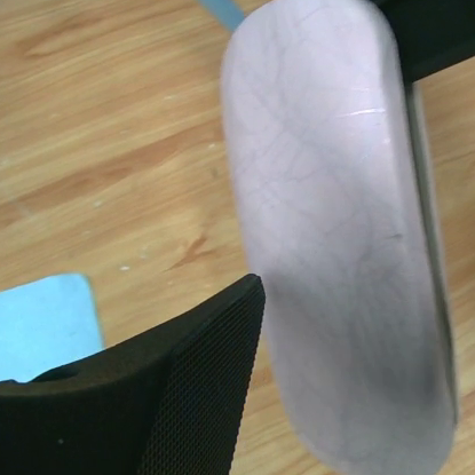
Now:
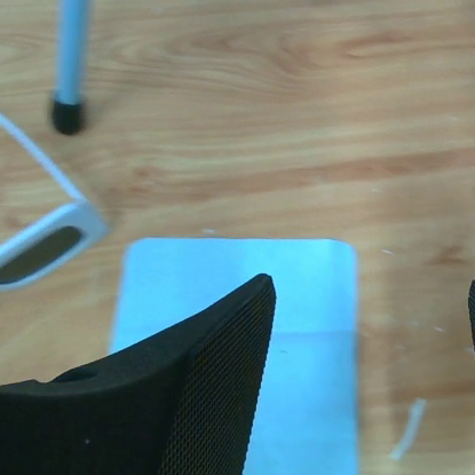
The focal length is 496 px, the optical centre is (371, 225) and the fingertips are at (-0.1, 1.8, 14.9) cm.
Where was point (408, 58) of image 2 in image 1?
[103, 42]
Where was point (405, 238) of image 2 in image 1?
[143, 247]
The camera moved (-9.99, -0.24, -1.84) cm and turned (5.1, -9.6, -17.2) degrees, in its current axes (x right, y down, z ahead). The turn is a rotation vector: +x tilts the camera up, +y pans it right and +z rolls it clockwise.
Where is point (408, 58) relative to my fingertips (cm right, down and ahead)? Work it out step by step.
Match in image 1: (103, 42)
Lens distortion: small
Without the rotation = (103, 42) rotated by (-5.1, 9.6, 17.2) degrees = (260, 48)
Disparity in x = 260 - 408 = -148 px
Pixels from centre = 260 - 371 = -111 px
Depth = (focal length * move right - pixels from centre * move ahead) / disparity = (496 * (-9.99) - (-111) * (-1.84)) / (-148) = (-4955.04 - 204.24) / (-148) = -5159.28 / (-148) = 34.9 cm
Right of the camera = (x - centre x) * depth / focal length = (408 - 371) * 34.9 / 496 = 2.6 cm
Down from the camera = (y - centre y) * depth / focal length = (58 - 225) * 34.9 / 496 = -11.8 cm
Offset = (right, down, depth) - fingertips = (2.6, -11.8, 34.9) - (-0.1, 1.8, 14.9) = (2.7, -13.6, 20.0) cm
Between the fingers? no
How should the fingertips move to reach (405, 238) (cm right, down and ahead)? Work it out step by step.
Match in image 1: (143, 247)
Lens distortion: small
Without the rotation = (143, 247) rotated by (-5.1, 9.6, 17.2) degrees = (233, 236)
Disparity in x = 233 - 405 = -172 px
Pixels from centre = 233 - 371 = -138 px
Depth = (focal length * move right - pixels from centre * move ahead) / disparity = (496 * (-9.99) - (-138) * (-1.84)) / (-172) = (-4955.04 - 253.92) / (-172) = -5208.96 / (-172) = 30.3 cm
Right of the camera = (x - centre x) * depth / focal length = (405 - 371) * 30.3 / 496 = 2.1 cm
Down from the camera = (y - centre y) * depth / focal length = (238 - 225) * 30.3 / 496 = 0.8 cm
Offset = (right, down, depth) - fingertips = (2.1, 0.8, 30.3) - (-0.1, 1.8, 14.9) = (2.2, -1.0, 15.4) cm
Between the fingers? no
